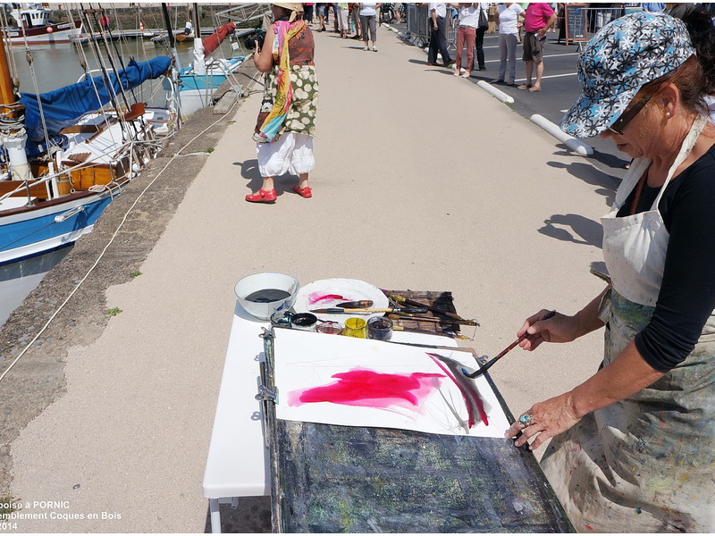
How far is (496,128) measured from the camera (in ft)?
28.9

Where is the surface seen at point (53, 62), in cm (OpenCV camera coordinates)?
(-1422, -959, 2769)

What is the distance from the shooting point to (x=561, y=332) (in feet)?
6.12

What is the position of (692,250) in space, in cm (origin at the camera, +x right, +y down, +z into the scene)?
(72, -4, 124)

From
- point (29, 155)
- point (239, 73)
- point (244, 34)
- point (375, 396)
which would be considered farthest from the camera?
point (244, 34)

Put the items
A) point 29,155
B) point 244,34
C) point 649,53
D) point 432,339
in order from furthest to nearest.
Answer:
point 244,34 → point 29,155 → point 432,339 → point 649,53

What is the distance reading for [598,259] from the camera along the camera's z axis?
181 inches

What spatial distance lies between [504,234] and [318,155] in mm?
3085

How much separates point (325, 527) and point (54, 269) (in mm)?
3835

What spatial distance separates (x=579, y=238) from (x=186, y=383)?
3.48 m

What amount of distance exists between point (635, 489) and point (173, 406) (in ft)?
7.22

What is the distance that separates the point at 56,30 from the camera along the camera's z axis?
30.2 m

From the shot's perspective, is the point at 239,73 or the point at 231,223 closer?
the point at 231,223

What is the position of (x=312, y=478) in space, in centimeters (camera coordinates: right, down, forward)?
(-11, 52, 146)

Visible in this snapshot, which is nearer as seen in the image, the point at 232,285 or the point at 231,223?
the point at 232,285

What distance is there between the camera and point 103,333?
3.58m

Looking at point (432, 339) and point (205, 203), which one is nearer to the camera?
point (432, 339)

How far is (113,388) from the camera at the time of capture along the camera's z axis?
3.09m

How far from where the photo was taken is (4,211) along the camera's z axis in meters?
6.93

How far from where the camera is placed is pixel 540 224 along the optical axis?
209 inches

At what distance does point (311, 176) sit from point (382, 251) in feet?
7.32

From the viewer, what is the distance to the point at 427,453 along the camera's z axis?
158 cm

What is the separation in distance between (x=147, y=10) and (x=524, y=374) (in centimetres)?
3936
